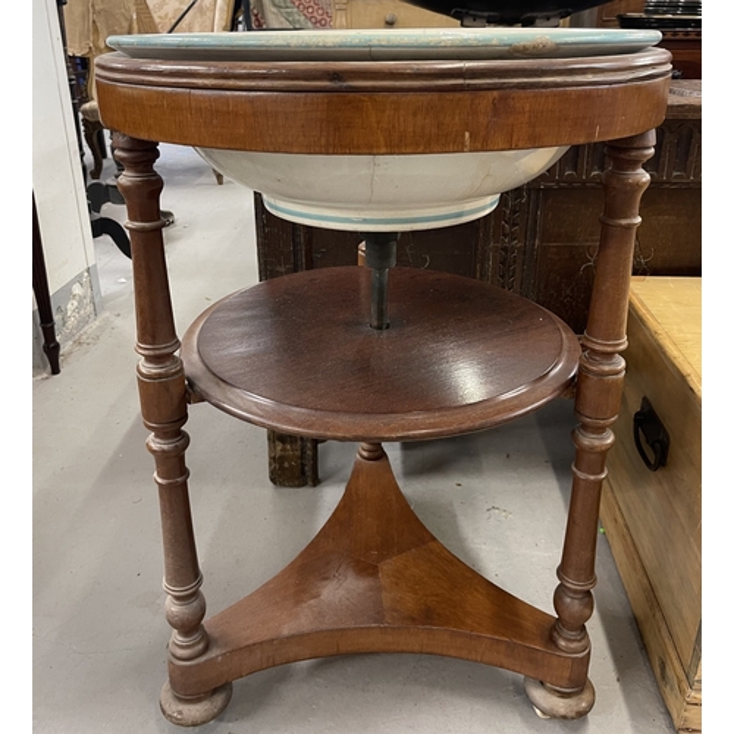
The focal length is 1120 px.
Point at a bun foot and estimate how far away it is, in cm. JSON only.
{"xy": [194, 705], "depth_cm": 133.7}
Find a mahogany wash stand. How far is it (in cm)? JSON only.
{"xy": [373, 366], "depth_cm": 122.2}
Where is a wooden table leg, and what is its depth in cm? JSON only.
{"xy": [163, 424], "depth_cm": 118.3}
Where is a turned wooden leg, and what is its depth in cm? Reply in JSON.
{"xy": [596, 417], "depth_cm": 119.0}
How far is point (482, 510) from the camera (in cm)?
173.5
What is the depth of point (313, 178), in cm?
104.9
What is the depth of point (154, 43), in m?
1.025
